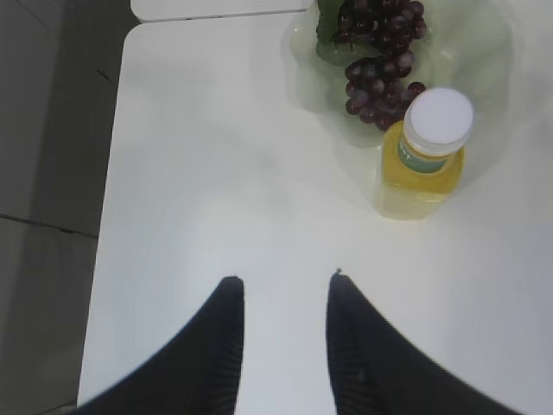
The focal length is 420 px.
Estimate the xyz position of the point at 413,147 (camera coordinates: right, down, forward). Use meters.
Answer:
(0.090, -0.031, 0.282)

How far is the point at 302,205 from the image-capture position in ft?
1.55

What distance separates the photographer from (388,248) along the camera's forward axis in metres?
0.45

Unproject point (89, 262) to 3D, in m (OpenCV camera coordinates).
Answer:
(-0.444, 0.162, 1.013)

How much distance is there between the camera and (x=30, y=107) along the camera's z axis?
0.83 m

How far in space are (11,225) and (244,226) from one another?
21.05 inches

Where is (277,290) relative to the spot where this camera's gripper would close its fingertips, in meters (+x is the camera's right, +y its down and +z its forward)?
(-0.001, 0.073, 0.336)

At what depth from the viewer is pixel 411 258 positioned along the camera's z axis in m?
0.44

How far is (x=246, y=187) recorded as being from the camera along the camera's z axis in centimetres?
49.0

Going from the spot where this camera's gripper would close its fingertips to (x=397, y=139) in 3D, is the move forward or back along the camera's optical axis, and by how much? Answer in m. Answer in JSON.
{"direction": "forward", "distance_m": 0.207}

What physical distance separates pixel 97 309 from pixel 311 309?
24.4 centimetres

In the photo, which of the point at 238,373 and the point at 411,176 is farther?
the point at 411,176

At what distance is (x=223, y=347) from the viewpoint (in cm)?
8.8

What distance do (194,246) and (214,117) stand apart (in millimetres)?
159

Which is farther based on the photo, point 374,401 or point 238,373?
point 238,373

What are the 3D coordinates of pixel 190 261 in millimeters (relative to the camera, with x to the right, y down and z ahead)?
(-98, 77, 481)

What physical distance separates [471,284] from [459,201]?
85 mm

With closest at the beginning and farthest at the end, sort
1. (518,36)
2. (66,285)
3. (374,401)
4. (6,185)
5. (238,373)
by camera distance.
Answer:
(374,401), (238,373), (518,36), (6,185), (66,285)

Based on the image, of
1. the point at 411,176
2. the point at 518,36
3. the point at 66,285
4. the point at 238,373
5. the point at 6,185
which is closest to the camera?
the point at 238,373

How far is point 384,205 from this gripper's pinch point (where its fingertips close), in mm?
310

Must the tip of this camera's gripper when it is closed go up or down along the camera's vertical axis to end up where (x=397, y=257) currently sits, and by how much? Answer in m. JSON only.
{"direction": "down", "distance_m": 0.034}

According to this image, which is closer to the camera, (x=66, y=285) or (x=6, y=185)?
(x=6, y=185)

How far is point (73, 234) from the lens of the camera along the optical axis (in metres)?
0.96

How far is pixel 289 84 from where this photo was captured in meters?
0.51

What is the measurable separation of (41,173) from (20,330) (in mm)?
300

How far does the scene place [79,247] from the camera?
3.189ft

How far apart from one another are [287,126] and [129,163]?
7.85 inches
